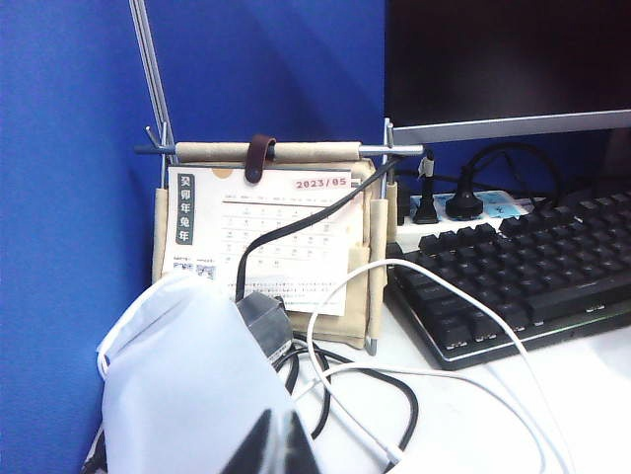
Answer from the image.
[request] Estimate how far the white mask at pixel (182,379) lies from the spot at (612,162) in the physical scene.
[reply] About 52.1 centimetres
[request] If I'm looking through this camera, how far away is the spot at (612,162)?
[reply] About 52.2 centimetres
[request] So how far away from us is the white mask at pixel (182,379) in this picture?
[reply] About 26.2 centimetres
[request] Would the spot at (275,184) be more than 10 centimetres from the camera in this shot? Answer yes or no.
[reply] Yes
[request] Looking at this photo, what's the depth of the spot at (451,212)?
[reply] About 48.3 centimetres
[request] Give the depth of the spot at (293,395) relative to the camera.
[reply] About 31.7 centimetres
